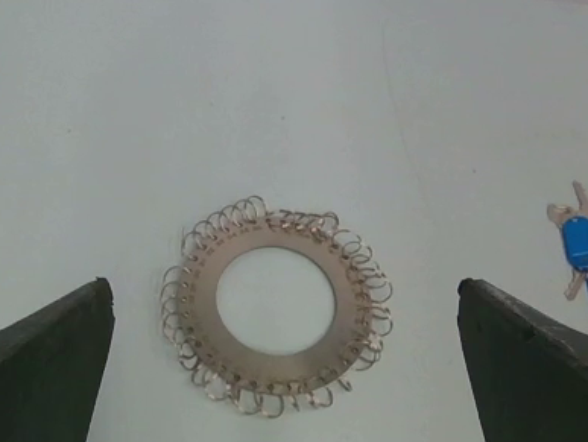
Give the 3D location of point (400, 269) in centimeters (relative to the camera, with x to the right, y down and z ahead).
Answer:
(8.1, 3.7, 45.4)

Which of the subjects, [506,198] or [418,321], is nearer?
[418,321]

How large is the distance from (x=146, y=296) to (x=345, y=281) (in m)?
0.143

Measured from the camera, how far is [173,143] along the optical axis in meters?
0.485

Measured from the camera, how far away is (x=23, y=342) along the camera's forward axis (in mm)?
102

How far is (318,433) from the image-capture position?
1.225 ft

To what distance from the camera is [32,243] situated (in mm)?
414

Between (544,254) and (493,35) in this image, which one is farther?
(493,35)

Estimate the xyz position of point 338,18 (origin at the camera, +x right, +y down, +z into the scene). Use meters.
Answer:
(0.045, -0.208, 0.613)

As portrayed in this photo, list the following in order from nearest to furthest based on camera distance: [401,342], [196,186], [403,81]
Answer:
1. [401,342]
2. [196,186]
3. [403,81]

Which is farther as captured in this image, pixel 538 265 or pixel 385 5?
pixel 385 5

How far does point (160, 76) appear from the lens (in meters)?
0.525

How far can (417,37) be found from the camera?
618 mm

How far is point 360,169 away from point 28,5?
345 mm

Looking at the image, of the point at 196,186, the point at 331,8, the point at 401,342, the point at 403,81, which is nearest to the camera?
the point at 401,342

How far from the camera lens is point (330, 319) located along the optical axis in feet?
1.380

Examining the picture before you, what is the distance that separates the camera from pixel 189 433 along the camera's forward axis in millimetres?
360

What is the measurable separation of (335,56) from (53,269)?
33.0 centimetres

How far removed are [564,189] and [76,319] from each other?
50.1 cm

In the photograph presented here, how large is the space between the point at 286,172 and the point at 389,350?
16.7 centimetres

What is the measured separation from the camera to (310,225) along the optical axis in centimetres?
46.2

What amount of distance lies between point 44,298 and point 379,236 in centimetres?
24.8

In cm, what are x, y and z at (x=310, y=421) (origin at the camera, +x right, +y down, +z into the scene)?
(1.1, 12.8, 37.7)
